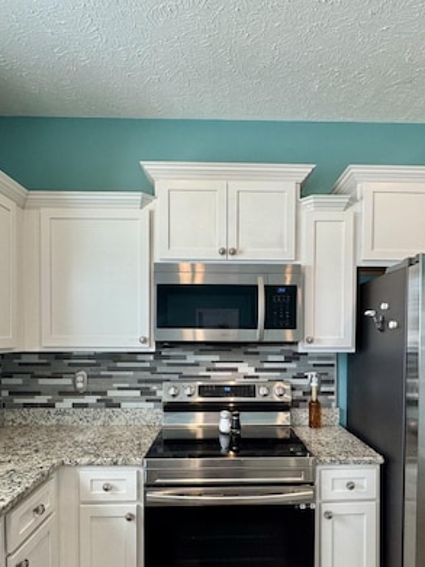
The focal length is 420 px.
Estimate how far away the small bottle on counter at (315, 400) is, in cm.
241.6
